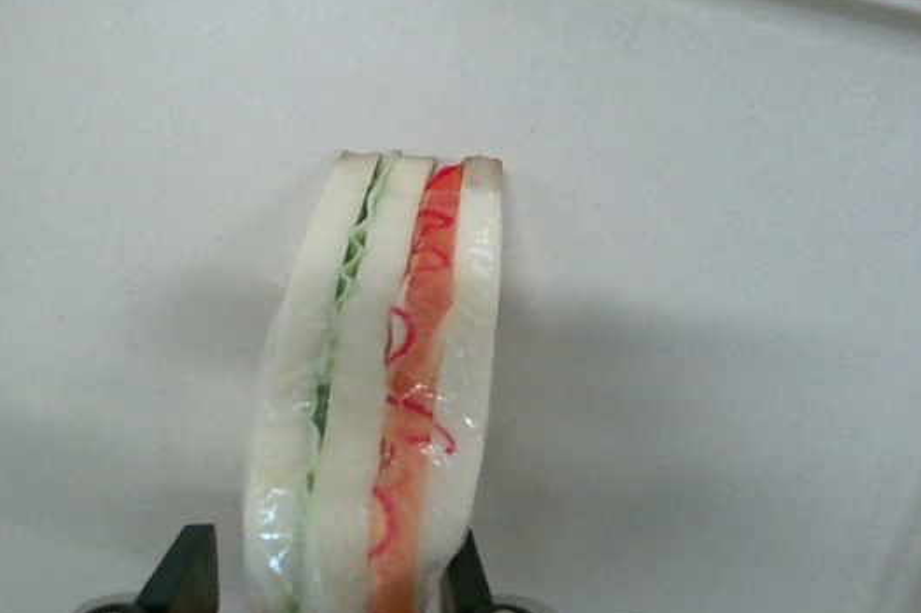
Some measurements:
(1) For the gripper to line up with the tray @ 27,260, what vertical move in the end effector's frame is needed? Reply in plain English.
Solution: Roughly 6.8 centimetres up.
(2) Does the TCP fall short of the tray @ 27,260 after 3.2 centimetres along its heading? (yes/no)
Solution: Yes
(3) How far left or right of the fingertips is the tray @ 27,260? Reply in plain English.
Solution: 9.5 centimetres to the left.
